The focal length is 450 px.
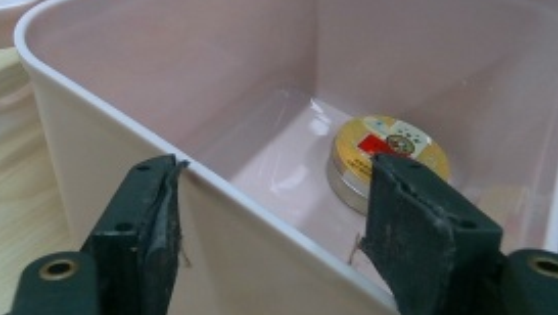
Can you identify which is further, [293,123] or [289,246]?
[293,123]

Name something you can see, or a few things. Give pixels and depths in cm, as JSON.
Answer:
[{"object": "box", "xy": [420, 15], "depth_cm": 27.5}]

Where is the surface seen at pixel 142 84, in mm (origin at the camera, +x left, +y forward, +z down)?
(68, 213, -36)

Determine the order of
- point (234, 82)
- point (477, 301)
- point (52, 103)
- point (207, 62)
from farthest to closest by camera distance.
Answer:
point (234, 82), point (207, 62), point (52, 103), point (477, 301)

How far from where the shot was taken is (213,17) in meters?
0.238

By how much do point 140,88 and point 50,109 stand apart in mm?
81

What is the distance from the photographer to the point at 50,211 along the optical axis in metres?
0.231

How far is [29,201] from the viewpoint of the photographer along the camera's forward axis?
0.232 meters

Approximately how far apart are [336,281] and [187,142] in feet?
0.616

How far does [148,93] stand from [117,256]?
163mm

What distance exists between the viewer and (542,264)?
0.231 feet

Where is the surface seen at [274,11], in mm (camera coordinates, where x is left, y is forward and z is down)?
(3, 285, -94)

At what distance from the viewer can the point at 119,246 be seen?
2.71 inches

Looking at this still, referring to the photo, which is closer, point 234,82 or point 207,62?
point 207,62

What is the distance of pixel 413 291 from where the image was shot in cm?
8.3

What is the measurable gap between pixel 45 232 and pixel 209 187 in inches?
6.66

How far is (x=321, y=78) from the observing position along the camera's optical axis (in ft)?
1.088

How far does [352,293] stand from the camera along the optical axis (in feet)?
0.292
